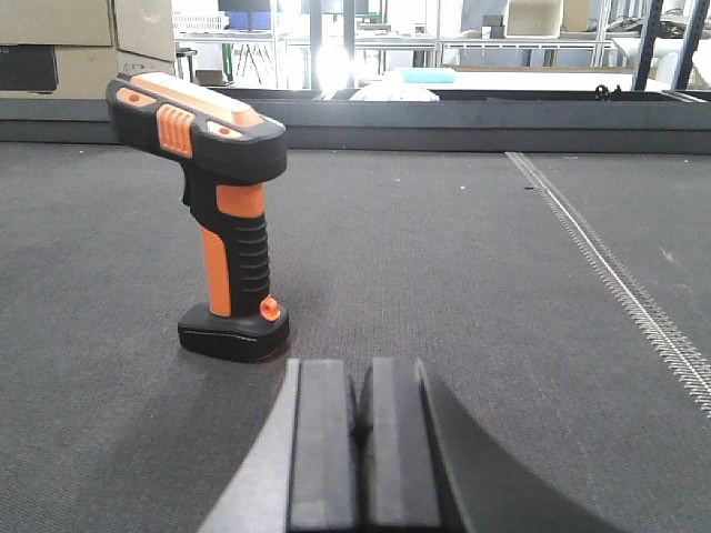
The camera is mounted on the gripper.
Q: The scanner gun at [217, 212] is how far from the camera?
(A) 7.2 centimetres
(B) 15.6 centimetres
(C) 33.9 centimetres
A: C
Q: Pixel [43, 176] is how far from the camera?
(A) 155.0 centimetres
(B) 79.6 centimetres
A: B
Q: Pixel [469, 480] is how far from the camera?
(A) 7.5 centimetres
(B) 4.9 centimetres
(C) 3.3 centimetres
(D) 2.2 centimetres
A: A
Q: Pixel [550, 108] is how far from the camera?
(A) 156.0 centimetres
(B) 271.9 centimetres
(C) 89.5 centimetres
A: C
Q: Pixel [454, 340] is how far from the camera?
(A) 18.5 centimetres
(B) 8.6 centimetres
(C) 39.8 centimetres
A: C
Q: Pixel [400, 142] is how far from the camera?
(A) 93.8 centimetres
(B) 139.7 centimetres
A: A
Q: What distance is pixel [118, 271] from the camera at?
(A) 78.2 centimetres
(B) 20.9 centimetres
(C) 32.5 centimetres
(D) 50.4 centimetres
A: D
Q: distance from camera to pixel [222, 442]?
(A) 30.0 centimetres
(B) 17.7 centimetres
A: A
